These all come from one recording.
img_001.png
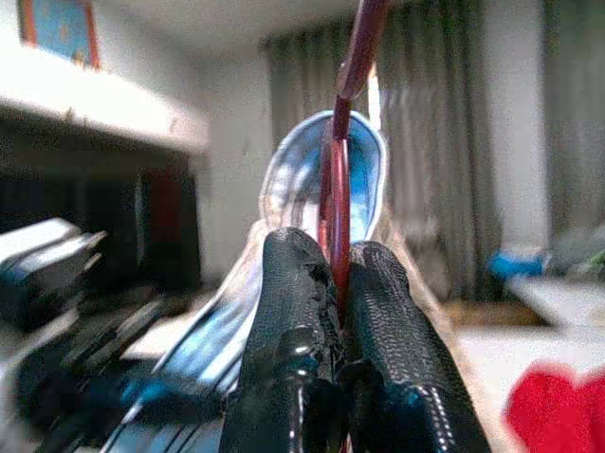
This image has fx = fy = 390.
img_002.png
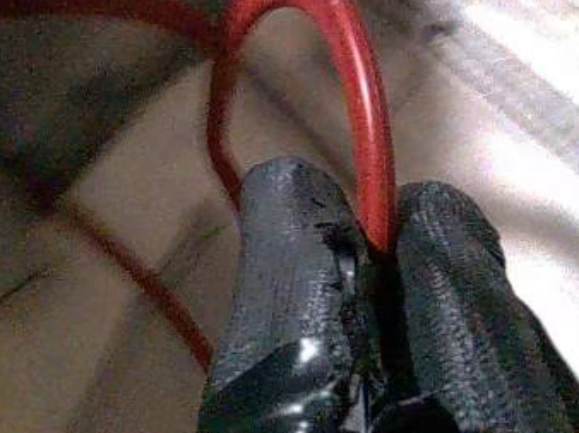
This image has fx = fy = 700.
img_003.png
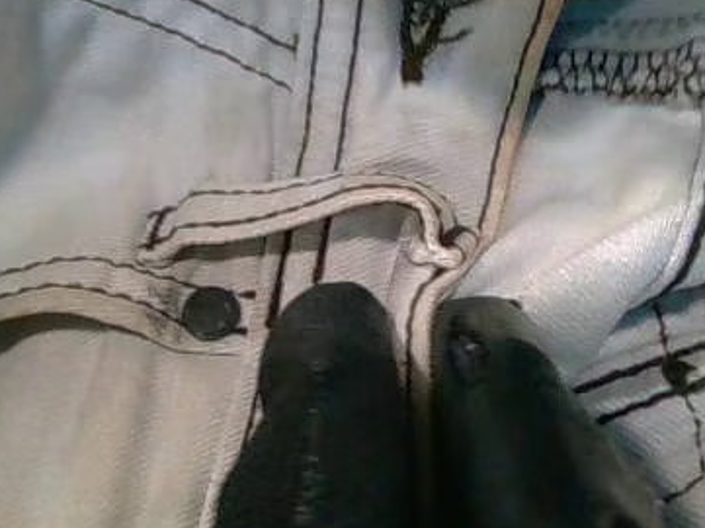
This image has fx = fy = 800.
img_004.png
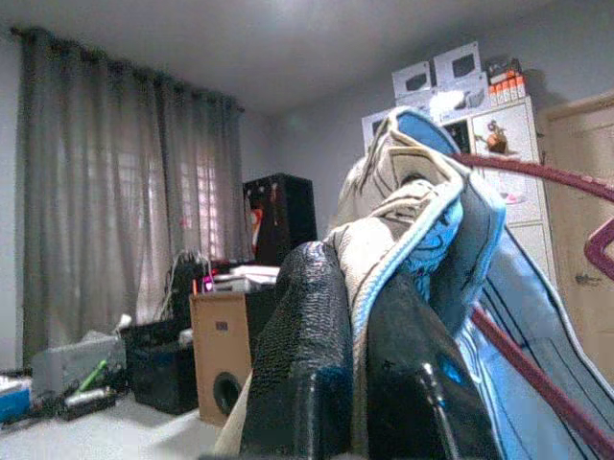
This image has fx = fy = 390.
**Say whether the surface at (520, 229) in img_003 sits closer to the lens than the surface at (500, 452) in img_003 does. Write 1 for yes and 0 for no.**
0

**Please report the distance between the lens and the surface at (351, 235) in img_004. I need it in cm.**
~8.5 centimeters

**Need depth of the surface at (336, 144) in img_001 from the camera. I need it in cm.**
~9.5 centimeters

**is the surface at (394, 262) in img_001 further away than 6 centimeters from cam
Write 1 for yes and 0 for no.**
1

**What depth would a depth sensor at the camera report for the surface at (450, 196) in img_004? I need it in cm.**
~8.6 centimeters

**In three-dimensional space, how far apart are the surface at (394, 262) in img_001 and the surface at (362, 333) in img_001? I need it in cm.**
~2.5 centimeters

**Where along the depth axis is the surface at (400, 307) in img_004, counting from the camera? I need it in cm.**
~6.4 centimeters

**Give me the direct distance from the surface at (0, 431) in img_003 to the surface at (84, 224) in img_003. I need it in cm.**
~2.9 centimeters

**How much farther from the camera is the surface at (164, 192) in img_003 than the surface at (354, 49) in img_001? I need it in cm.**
3.4 centimeters

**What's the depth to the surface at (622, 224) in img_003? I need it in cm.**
~9.0 centimeters

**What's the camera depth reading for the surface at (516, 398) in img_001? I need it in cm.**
~56.8 centimeters

